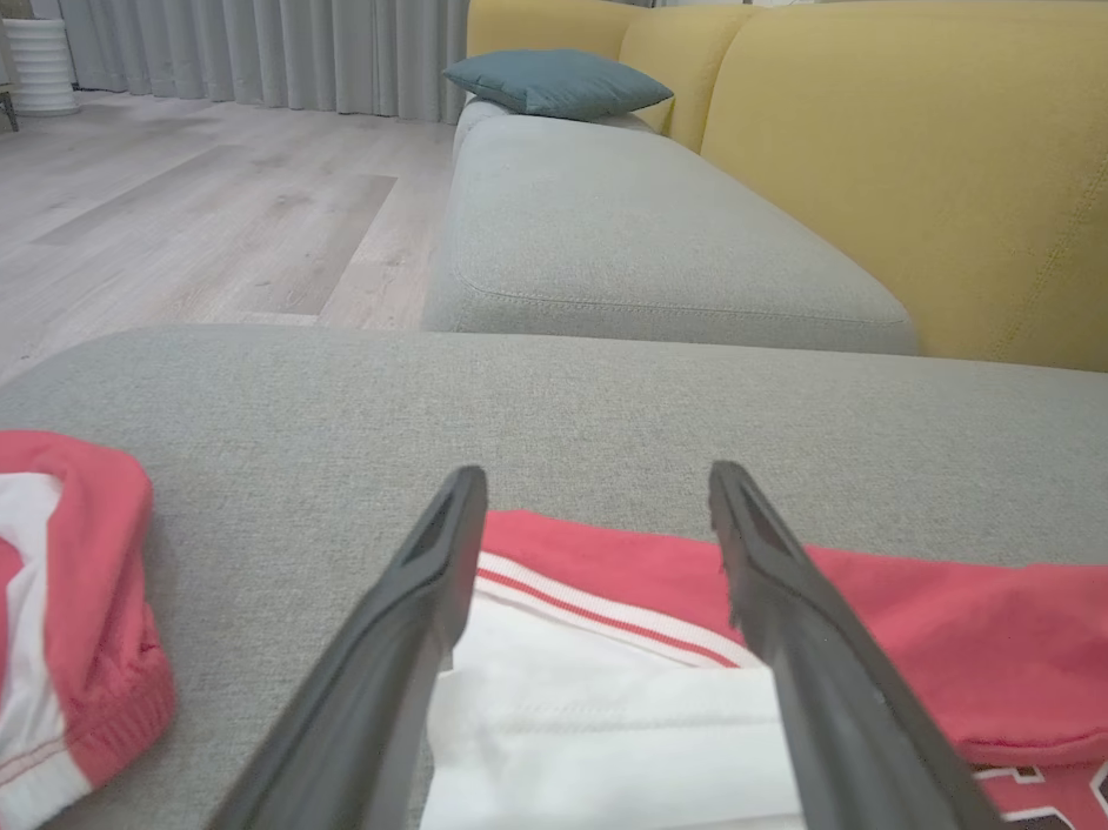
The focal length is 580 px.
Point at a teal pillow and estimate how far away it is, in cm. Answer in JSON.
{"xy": [565, 85], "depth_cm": 146.5}
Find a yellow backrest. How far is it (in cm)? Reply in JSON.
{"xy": [1046, 155], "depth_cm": 56.3}
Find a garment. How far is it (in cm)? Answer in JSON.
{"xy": [6, 675], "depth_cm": 13.7}
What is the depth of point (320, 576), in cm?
20.9
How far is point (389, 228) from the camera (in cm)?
165.4
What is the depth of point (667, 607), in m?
0.196
